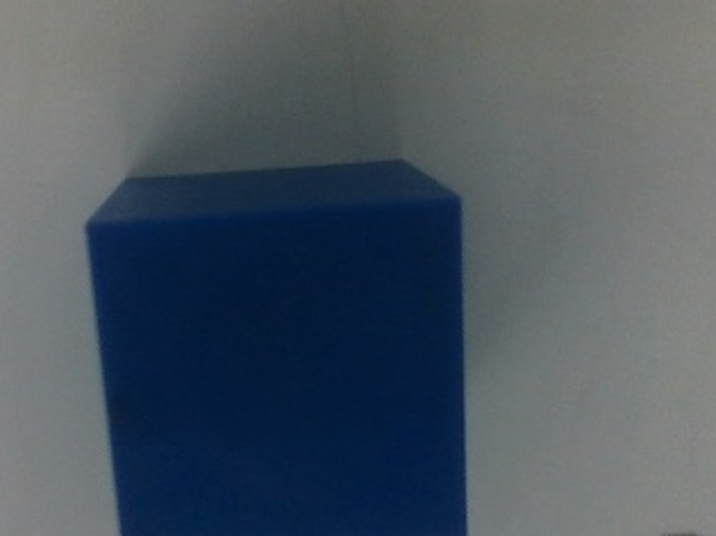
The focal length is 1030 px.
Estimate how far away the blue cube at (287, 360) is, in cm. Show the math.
Physical size ≈ 4.7 cm
Opposite edges: (104, 376), (459, 346)
Size in pixels = √((459 - 104)² + (376 - 346)²) = 356 px
Distance from the camera = focal length × physical size / size in pixels = 1030 × 4.7 / 356 = 13.6 cm
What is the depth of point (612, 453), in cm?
19.5
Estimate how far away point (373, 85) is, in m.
0.172
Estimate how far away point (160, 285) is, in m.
0.130
